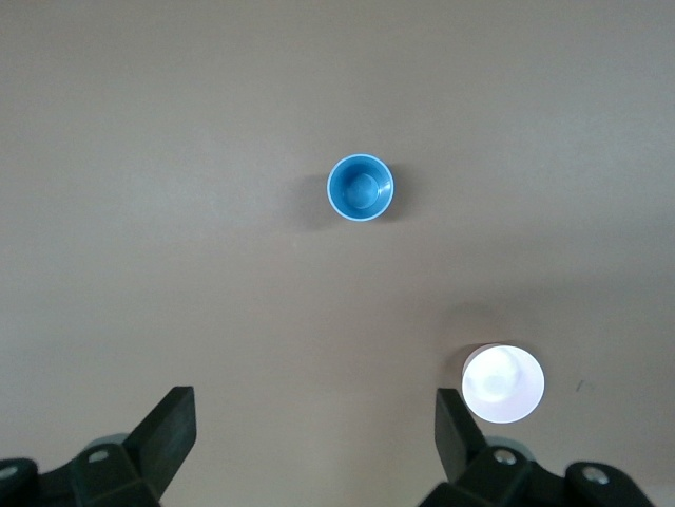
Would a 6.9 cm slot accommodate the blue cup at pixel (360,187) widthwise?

No.

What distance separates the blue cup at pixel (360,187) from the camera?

Around 59.2 cm.

